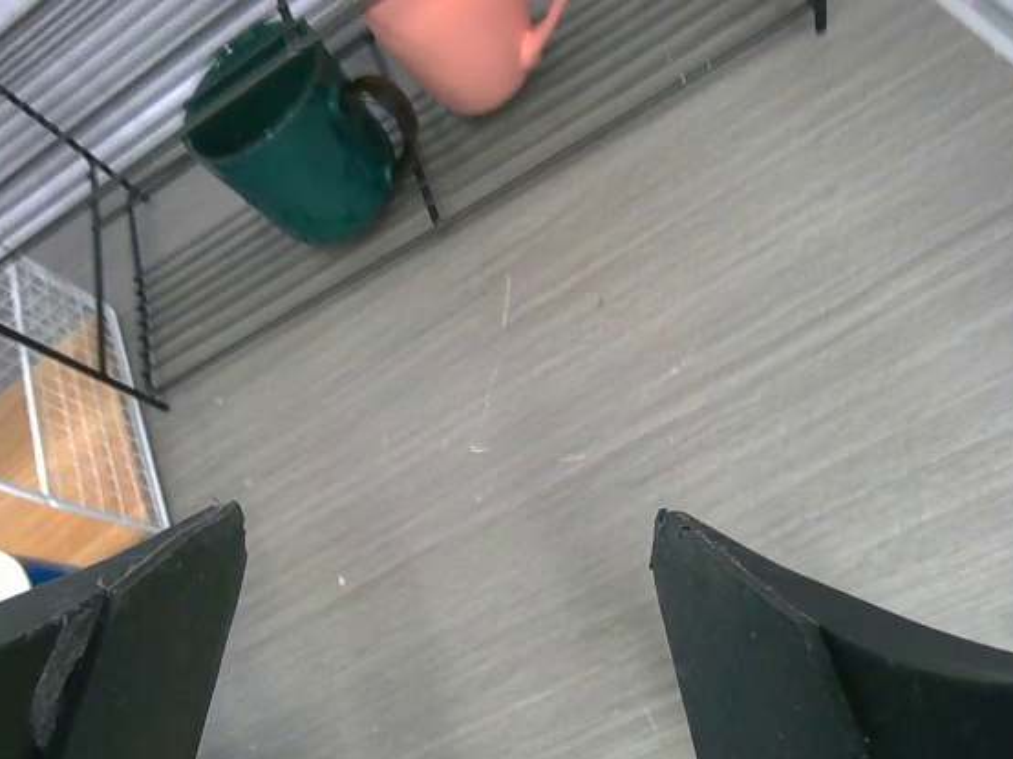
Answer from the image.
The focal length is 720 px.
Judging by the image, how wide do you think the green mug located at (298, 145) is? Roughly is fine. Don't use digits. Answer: eight centimetres
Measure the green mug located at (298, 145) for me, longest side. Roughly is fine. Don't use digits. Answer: twelve centimetres
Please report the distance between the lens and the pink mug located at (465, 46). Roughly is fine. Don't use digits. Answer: thirty-five centimetres
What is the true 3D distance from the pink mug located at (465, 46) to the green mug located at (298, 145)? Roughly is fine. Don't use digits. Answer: nine centimetres
